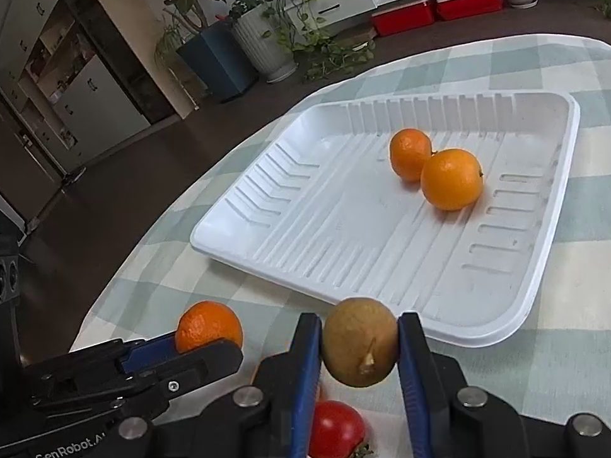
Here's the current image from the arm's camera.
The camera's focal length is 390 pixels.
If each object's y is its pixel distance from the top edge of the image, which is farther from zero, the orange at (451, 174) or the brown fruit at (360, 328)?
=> the brown fruit
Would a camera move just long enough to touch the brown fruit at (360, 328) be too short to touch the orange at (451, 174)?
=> yes
